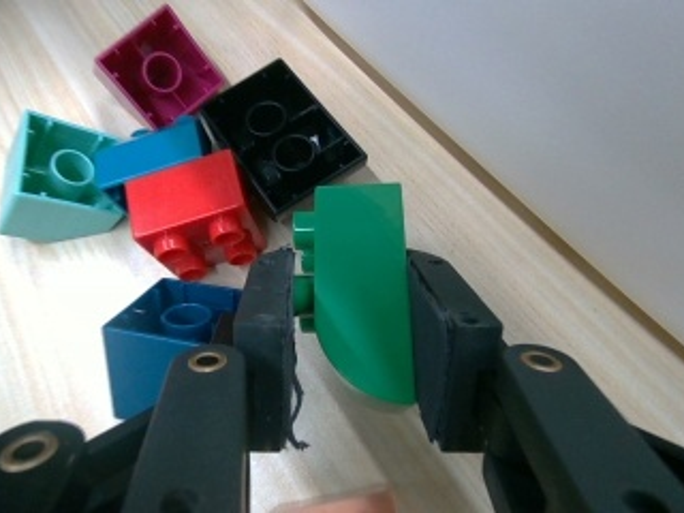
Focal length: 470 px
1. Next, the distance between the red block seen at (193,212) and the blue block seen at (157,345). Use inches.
~1.8 inches.
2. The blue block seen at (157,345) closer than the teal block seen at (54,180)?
Yep.
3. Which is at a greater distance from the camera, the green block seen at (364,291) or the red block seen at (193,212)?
The red block.
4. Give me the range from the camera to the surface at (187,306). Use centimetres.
~10.3 centimetres.
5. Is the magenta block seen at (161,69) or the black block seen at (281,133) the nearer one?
The black block.
